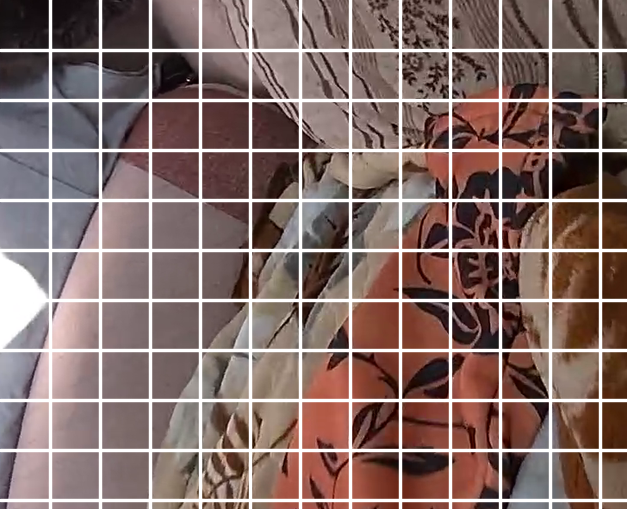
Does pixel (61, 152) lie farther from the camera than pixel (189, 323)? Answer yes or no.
Yes.
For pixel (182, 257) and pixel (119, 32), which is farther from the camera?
Pixel (119, 32).
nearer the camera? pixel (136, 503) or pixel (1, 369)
Pixel (136, 503).
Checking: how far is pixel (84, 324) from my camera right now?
~48.2 centimeters.
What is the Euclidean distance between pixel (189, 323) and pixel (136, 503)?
~19.6 centimeters.
